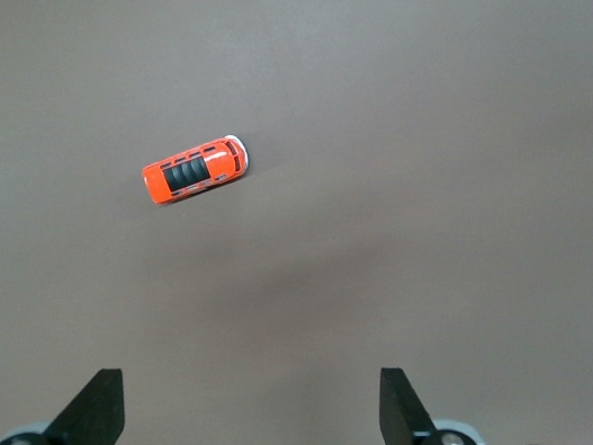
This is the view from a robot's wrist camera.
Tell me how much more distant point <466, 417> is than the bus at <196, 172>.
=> 14.0 centimetres
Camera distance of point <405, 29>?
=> 51.9 centimetres
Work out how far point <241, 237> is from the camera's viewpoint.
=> 57.0 centimetres
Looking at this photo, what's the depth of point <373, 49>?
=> 52.3 centimetres
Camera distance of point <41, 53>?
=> 51.1 centimetres
